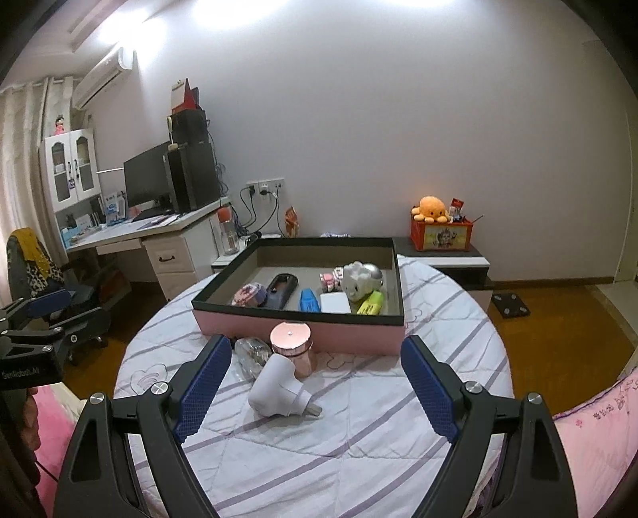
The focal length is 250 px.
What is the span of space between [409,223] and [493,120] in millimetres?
890

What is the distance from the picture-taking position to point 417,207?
122.1 centimetres

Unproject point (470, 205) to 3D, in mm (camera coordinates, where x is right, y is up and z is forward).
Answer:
(949, 413, 1239)

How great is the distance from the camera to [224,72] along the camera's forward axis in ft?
3.42

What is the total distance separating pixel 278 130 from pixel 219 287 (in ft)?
3.86

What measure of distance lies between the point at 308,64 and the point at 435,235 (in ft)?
3.85

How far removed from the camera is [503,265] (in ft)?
4.49

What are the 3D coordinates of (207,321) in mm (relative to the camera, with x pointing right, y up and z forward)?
(-149, -68, 316)

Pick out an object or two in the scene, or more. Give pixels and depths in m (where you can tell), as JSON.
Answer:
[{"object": "clear glass bottle", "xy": [251, 354]}, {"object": "office chair", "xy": [60, 302]}, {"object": "pink-capped jar", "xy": [293, 344], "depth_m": 0.240}]

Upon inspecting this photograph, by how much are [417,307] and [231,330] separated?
0.27 meters

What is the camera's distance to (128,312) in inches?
65.23

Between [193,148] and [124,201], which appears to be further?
[124,201]

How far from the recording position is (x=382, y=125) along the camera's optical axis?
1.12m

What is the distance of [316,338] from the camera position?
0.28m

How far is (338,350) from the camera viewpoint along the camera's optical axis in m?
0.28

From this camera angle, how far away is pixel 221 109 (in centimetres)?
117.2

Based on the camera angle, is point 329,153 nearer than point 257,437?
No

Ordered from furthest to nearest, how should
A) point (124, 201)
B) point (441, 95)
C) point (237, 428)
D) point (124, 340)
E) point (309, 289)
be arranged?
point (124, 201) → point (124, 340) → point (441, 95) → point (309, 289) → point (237, 428)
